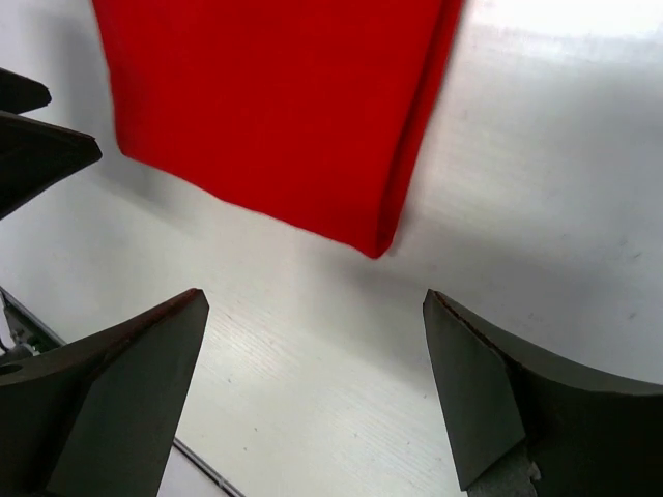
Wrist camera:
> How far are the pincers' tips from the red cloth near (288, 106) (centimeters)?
9.1 cm
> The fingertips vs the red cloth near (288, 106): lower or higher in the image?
lower
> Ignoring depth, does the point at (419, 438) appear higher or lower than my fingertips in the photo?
lower
